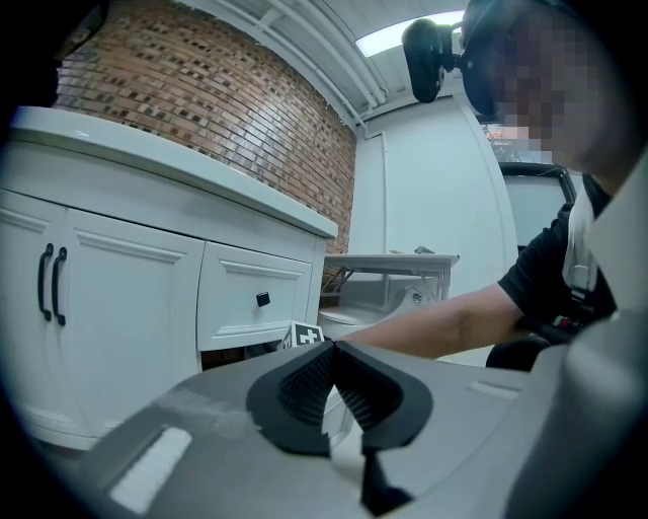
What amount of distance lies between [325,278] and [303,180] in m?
0.750

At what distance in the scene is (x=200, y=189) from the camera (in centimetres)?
23.4

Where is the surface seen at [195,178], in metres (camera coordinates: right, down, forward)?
(-0.232, -0.145, 0.205)

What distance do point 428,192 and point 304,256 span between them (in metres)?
1.258

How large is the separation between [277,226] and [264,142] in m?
0.833

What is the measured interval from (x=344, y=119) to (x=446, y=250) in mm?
1894

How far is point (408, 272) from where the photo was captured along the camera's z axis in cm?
78.9

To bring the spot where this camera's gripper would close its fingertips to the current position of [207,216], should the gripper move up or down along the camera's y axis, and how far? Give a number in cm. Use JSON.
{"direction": "up", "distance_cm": 13.9}

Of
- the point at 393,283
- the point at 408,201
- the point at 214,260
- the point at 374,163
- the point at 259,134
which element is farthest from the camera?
the point at 374,163

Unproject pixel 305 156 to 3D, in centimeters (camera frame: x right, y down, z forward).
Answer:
(-16.3, -81.3, 106.3)

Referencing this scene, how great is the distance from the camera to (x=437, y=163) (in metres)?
1.054

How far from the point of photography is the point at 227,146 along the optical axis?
634mm

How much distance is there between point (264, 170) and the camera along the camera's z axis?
0.824 m

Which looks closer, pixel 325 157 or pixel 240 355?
pixel 240 355

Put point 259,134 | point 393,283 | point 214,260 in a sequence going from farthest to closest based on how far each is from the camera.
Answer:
point 393,283, point 259,134, point 214,260

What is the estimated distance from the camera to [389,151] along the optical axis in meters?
1.371

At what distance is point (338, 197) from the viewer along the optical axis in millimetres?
1371

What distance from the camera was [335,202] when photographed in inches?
52.65

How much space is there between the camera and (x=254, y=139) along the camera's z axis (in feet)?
2.450

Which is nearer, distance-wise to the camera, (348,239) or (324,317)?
(324,317)

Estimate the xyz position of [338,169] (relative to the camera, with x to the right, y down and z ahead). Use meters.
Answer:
(0.125, -0.893, 1.382)

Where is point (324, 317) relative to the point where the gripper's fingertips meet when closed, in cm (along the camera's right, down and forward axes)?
(-1.6, 26.3, 69.6)

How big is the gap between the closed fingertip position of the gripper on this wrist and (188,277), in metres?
0.288

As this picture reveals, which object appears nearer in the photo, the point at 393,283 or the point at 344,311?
the point at 344,311

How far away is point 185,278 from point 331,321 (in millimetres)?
687

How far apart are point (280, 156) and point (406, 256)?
0.988m

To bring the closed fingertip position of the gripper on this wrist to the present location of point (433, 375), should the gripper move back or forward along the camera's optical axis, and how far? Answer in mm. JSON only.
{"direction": "back", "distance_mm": 60}
